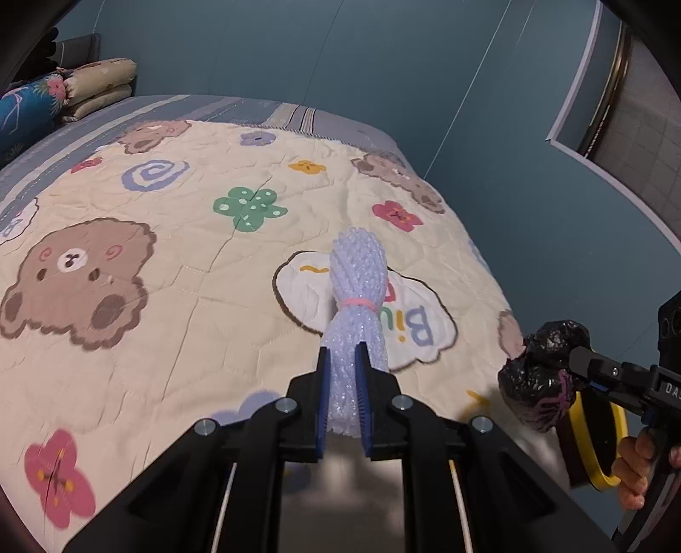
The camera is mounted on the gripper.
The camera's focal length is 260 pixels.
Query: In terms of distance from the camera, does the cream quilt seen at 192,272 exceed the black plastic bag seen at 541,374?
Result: Yep.
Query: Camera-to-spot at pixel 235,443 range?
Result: 66 millimetres from the camera.
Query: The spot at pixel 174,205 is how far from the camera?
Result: That's 275 millimetres.
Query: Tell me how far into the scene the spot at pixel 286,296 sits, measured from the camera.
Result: It's roughly 238 millimetres from the lens.
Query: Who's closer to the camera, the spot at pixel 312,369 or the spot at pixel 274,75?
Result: Pretty sure it's the spot at pixel 312,369.
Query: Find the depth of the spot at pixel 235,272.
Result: 239 millimetres, roughly.
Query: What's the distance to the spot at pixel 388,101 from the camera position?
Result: Approximately 1200 millimetres.
